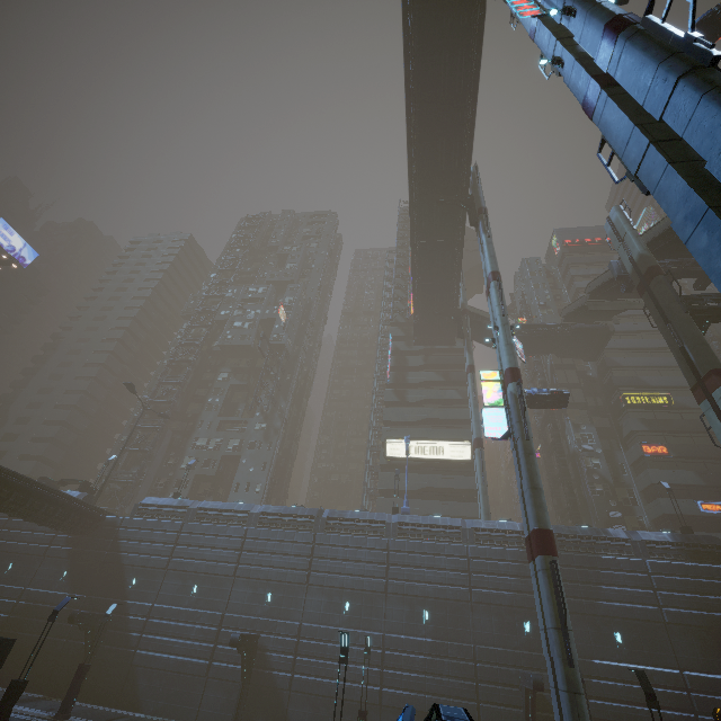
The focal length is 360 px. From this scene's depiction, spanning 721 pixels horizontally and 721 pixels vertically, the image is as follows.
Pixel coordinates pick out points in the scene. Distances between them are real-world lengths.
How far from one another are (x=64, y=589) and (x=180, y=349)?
139ft

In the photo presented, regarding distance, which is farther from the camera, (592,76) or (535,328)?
(535,328)

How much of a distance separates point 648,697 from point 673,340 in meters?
19.3

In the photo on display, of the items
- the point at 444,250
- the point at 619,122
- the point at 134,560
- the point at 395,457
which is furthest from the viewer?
the point at 395,457

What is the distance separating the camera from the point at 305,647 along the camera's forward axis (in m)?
25.0

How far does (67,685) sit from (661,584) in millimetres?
42088

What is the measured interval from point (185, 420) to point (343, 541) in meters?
38.4

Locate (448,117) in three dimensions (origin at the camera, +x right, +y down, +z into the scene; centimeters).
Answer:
(753, -2067, 3069)

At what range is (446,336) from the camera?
170 feet

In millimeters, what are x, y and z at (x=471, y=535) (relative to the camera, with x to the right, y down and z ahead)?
(8667, 13682, 28156)

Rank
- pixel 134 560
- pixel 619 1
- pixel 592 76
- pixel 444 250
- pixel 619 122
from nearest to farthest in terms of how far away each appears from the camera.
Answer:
1. pixel 619 122
2. pixel 592 76
3. pixel 619 1
4. pixel 134 560
5. pixel 444 250

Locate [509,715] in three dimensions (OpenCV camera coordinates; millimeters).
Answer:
(8928, 21259, 21562)

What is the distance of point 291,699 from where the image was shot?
23562mm

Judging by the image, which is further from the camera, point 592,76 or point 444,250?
point 444,250

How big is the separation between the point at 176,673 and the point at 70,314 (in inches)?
3077

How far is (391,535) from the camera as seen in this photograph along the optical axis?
28953 mm

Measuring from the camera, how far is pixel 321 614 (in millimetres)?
26172

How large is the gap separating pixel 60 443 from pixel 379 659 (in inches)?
2444

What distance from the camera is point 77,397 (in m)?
62.0

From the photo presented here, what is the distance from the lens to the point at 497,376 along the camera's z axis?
2217cm

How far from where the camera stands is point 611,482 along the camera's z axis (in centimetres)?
3897

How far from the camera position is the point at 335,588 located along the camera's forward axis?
27062mm
